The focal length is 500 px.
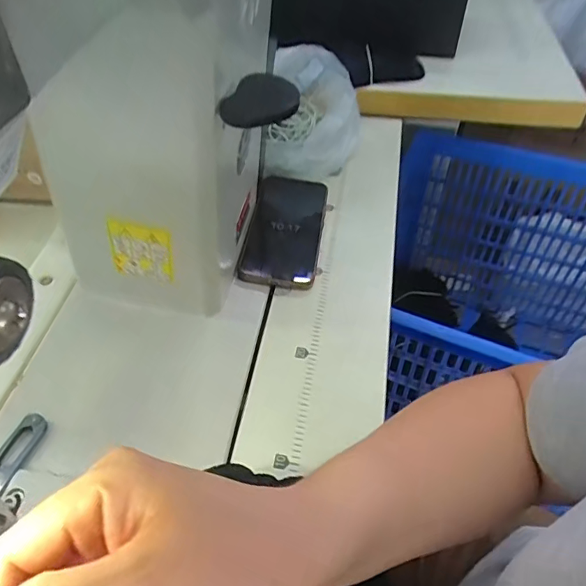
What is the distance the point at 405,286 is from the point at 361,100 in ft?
1.446

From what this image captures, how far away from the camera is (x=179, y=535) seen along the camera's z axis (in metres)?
0.164

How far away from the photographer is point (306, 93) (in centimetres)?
62.0

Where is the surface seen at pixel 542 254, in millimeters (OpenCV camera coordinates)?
(509, -79, 1024)

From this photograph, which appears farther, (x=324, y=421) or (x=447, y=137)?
(x=447, y=137)

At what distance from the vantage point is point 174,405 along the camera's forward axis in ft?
1.338

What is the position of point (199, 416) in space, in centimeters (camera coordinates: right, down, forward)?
(-7.5, 9.9, 40.3)

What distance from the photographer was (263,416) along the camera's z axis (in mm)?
407

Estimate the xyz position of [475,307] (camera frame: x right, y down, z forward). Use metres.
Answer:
(0.425, 0.035, 1.168)

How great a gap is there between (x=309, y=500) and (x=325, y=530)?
13mm

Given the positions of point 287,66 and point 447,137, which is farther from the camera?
point 447,137

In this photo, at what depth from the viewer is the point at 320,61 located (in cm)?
58.6

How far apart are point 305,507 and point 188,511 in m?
0.052

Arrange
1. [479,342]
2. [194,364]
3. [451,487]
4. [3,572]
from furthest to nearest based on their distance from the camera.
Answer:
[479,342] → [194,364] → [451,487] → [3,572]

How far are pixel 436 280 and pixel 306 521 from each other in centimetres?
102.1

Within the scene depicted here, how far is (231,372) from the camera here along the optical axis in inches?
16.81

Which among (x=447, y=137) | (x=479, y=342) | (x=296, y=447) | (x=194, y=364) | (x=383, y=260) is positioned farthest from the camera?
(x=447, y=137)

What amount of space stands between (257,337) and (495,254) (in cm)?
76.8

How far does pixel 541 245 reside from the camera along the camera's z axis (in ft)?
3.333

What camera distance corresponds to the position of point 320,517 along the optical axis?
202mm

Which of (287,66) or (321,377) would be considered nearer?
(321,377)

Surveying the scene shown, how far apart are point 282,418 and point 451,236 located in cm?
83.2

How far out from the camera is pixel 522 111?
673mm
